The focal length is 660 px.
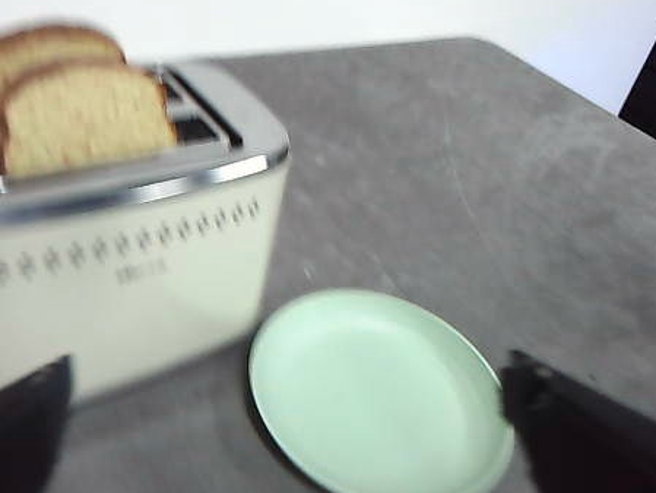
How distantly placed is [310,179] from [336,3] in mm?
409

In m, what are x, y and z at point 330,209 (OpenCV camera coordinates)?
(0.003, -0.040, 0.720)

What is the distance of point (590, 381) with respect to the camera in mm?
599

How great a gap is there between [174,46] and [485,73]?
1.697 ft

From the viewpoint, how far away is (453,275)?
2.213 ft

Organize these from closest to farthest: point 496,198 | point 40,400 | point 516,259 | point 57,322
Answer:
point 40,400, point 57,322, point 516,259, point 496,198

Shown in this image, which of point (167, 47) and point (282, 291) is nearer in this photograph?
point (282, 291)

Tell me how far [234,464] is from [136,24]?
62.4cm

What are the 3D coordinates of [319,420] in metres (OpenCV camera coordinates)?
(-0.007, 0.130, 0.496)

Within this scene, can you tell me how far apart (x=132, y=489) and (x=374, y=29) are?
0.89 metres

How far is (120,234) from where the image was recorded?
37.6cm

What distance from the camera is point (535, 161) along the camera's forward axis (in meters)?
0.91

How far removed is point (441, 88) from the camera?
40.81 inches

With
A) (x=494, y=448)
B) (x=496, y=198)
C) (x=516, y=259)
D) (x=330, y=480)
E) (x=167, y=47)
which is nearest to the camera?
(x=330, y=480)

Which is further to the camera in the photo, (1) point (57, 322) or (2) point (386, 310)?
(2) point (386, 310)

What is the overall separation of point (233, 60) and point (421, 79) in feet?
0.98

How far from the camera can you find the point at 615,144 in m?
1.00

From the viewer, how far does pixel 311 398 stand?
509 millimetres

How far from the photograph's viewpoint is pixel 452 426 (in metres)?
0.52

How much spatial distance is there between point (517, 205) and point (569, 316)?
0.19 m

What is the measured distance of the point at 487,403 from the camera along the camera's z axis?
0.55m

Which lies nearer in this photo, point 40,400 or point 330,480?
point 40,400

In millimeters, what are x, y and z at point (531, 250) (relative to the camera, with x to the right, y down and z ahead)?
(221, 5, 738)
